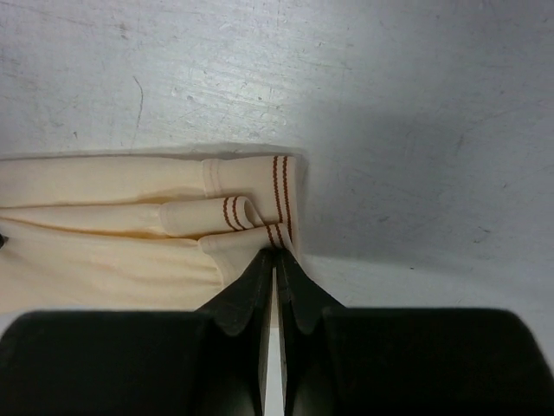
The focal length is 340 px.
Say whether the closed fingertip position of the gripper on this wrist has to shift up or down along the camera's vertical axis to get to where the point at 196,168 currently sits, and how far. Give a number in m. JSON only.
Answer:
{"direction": "up", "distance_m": 0.034}

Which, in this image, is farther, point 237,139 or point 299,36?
point 237,139

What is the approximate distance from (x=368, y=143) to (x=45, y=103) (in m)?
0.129

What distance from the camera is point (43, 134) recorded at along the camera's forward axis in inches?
5.79

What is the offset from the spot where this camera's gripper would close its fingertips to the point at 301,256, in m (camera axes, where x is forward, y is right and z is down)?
(0.004, 0.015, 0.003)

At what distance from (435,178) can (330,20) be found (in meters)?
0.063

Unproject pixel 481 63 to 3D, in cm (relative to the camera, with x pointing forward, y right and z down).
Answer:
(9.5, 5.8, -4.0)

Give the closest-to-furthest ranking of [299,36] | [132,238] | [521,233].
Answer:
[299,36] < [521,233] < [132,238]

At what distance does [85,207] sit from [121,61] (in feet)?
0.225

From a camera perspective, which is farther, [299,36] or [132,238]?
[132,238]

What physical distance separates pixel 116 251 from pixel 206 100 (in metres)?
0.085

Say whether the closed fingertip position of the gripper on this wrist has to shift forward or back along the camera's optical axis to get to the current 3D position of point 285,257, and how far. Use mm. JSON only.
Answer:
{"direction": "back", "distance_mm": 19}

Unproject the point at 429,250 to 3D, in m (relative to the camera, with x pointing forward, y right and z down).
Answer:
(0.136, 0.062, 0.017)

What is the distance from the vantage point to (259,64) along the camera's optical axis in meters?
0.109

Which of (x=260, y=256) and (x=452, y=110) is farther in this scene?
(x=260, y=256)

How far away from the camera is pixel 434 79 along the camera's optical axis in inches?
3.94

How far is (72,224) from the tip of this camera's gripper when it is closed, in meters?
0.091

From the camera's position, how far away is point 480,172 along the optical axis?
0.370ft

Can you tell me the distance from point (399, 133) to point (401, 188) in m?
0.022

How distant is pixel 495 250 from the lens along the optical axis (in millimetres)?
129

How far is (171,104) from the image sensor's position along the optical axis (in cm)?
12.5

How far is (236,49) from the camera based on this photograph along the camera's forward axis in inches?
4.26

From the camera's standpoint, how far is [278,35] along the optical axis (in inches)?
4.05

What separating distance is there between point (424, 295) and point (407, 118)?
0.275ft

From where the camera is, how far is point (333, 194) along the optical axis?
131 millimetres

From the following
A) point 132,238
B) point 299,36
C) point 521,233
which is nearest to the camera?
point 299,36

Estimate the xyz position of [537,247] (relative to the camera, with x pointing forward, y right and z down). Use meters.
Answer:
(0.124, 0.096, 0.015)
